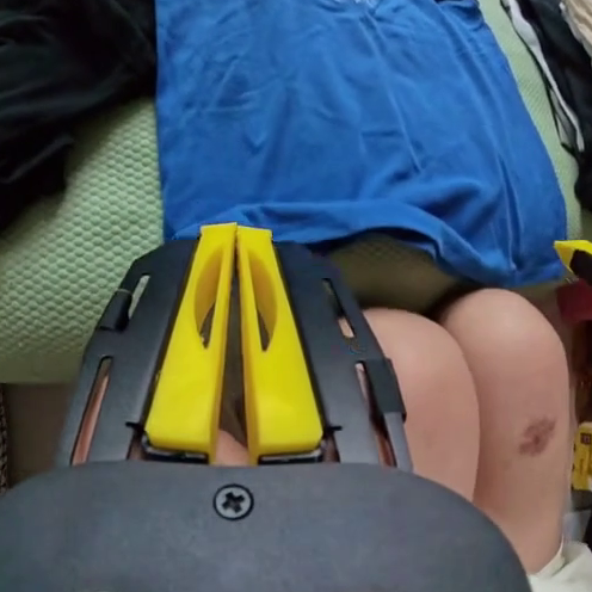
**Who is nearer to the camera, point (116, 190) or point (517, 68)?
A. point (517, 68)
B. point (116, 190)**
B.

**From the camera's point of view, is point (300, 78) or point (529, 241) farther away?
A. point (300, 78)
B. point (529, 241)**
B.

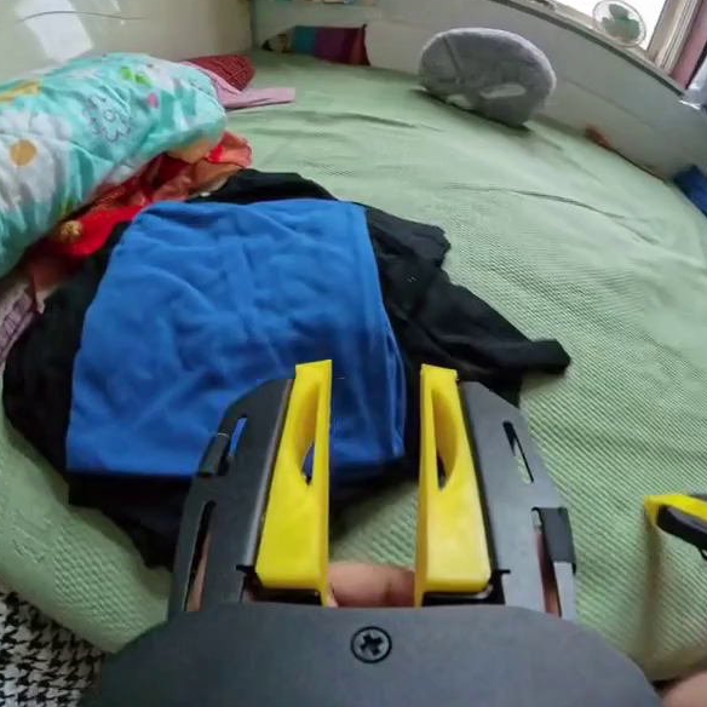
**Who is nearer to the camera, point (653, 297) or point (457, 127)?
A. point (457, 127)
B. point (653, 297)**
B.

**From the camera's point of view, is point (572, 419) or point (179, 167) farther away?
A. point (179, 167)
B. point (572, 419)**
A.

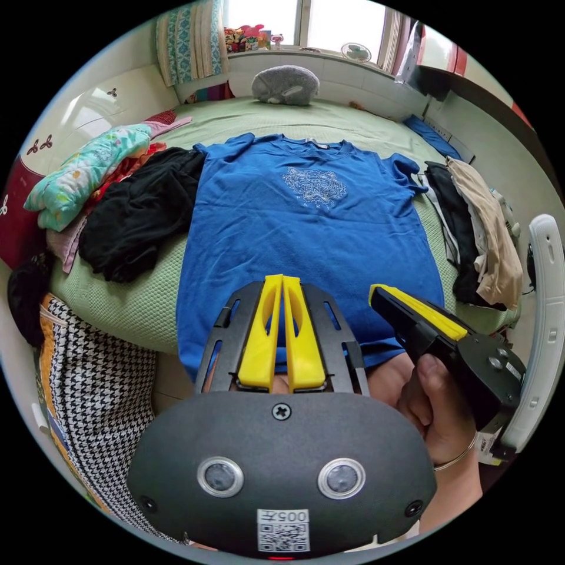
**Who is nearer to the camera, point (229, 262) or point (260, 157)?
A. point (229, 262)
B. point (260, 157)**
A.

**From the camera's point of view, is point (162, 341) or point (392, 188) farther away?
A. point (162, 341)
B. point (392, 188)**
B.

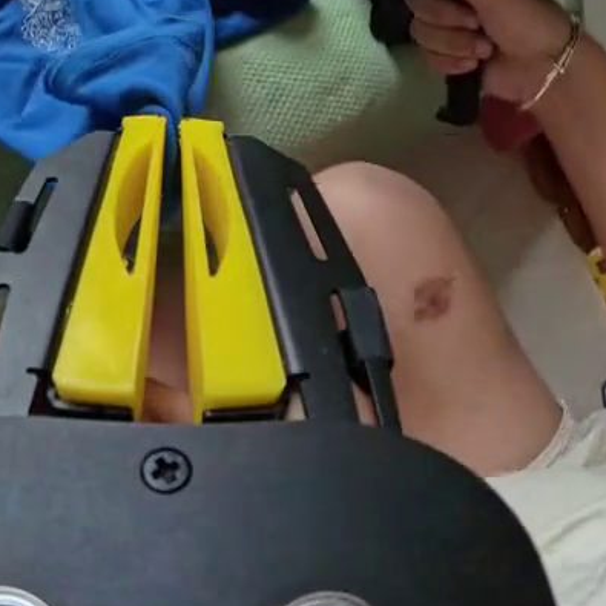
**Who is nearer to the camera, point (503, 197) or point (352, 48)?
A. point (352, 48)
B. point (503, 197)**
A.

